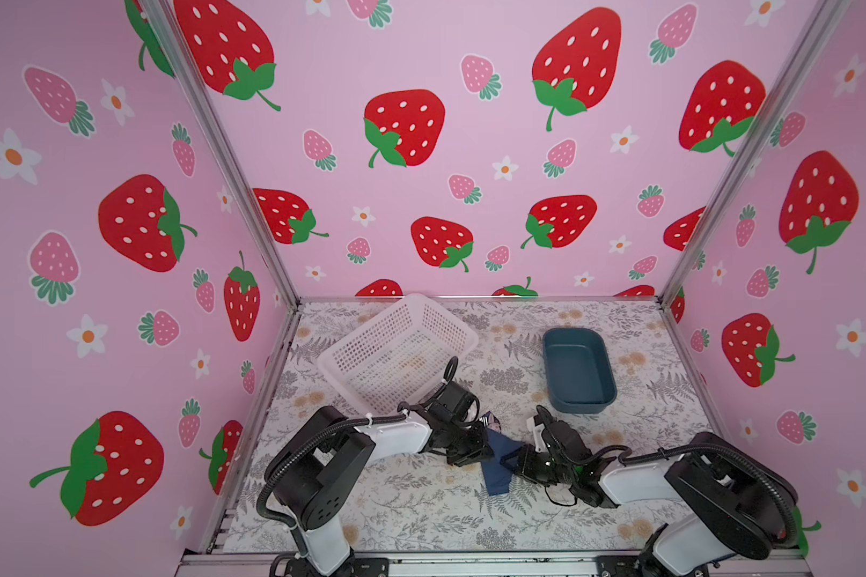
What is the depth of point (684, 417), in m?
0.985
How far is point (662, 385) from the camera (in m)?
1.041
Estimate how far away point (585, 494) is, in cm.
68.6
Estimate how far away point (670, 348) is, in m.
1.130
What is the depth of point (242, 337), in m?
0.995
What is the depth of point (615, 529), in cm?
81.7
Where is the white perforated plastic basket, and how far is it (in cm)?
(392, 362), 107.9 cm
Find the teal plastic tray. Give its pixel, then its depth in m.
(577, 363), 1.084 m
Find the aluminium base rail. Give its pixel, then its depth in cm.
(483, 576), 77.0 cm
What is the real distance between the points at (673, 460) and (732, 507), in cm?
8.3
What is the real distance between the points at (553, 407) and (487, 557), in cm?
37.9
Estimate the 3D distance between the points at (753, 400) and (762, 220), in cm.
41.6
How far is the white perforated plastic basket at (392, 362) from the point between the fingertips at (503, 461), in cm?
40.0
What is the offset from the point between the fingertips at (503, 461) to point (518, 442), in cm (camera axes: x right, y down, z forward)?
3.9, -3.6, 2.9
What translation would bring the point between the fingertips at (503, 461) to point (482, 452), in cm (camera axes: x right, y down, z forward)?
-5.1, -4.5, -8.0
